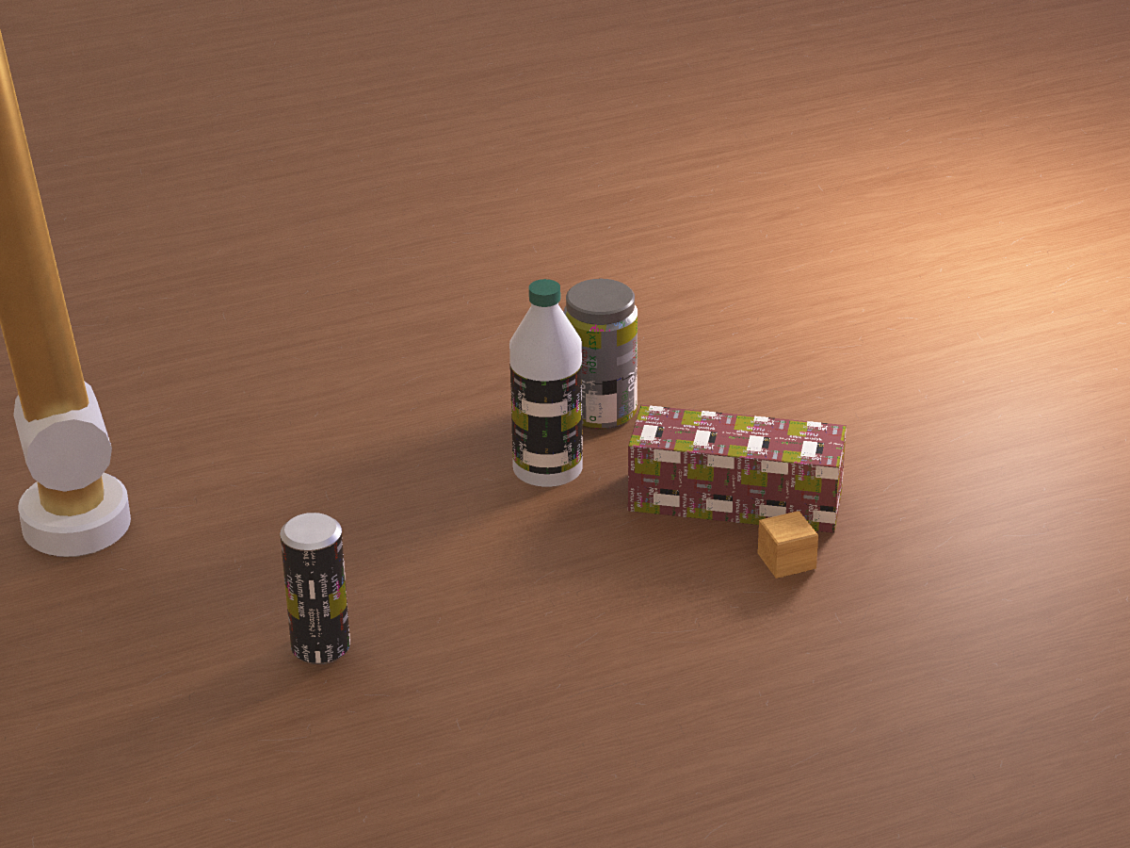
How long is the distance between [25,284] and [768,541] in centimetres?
71.3

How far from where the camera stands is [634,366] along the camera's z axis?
2398mm

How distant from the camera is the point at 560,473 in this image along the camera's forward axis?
233.4 cm

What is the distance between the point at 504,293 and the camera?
2.65 m

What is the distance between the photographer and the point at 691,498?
2.28 meters

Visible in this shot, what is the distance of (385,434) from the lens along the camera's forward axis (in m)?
2.42

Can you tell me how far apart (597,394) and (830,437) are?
256 mm

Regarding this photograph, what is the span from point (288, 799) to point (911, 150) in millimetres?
1322

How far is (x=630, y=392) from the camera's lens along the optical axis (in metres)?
2.41

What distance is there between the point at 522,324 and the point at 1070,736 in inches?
25.28

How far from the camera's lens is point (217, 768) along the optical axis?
78.95 inches

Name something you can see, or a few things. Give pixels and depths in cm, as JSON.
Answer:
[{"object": "bottle", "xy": [546, 392], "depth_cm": 227.8}, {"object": "box", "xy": [734, 466], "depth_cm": 225.1}]

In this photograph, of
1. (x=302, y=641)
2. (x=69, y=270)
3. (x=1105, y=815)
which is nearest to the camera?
(x=1105, y=815)

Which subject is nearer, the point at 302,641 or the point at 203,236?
the point at 302,641

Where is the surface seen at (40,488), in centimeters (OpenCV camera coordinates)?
(-49.6, 6.1, 224.8)

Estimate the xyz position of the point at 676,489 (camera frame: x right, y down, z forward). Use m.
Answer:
(0.107, 0.063, 2.278)

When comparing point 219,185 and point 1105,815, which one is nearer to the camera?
point 1105,815

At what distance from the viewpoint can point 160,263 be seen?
2.71 meters
